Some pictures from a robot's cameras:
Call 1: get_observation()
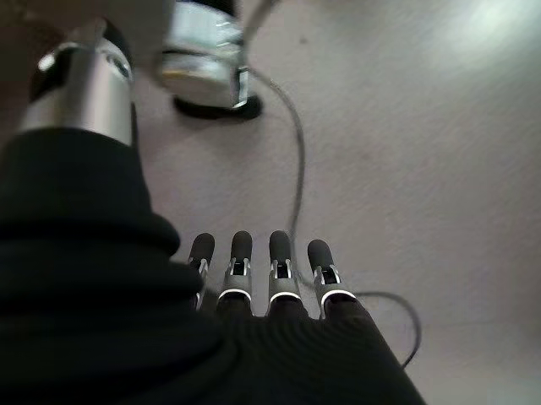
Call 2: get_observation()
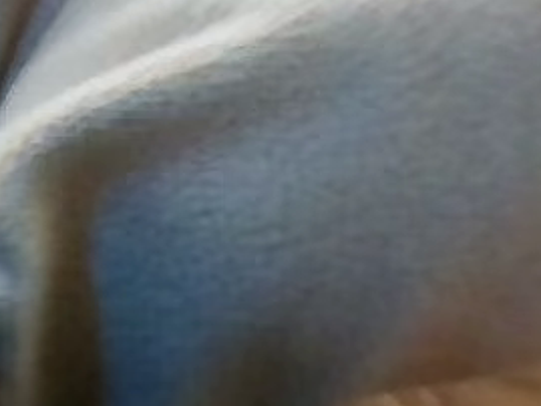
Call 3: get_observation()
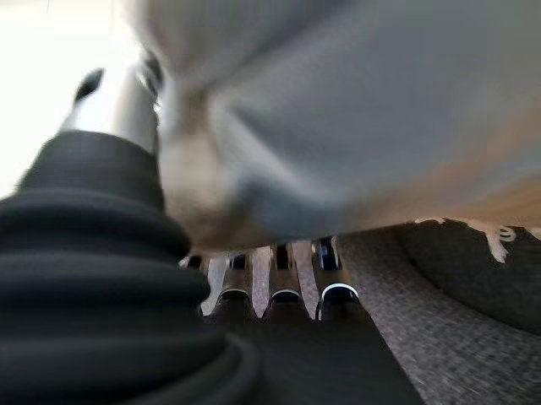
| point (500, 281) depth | 35 centimeters |
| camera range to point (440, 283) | 41 centimeters |
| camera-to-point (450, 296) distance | 40 centimeters |
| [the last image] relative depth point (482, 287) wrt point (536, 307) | 6 centimeters |
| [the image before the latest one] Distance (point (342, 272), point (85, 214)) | 3 centimeters |
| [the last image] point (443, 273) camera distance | 42 centimeters |
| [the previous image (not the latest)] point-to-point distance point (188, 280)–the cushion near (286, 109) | 2 centimeters |
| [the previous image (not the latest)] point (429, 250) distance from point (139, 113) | 3 centimeters |
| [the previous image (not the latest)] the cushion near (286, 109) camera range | 6 centimeters |
